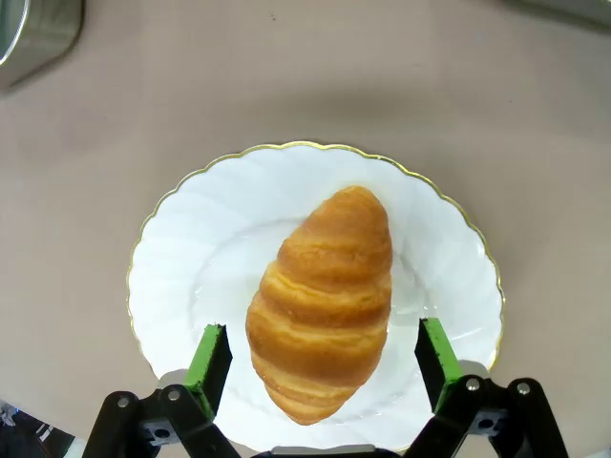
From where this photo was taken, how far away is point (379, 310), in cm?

Its depth is about 15 cm.

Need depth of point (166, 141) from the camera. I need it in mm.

Approximately 172 mm.

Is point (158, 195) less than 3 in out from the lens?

No

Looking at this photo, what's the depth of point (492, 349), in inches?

It's roughly 7 in from the lens.

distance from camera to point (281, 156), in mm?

Maybe 152 mm.

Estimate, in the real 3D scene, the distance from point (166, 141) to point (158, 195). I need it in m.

Looks like 0.03 m.

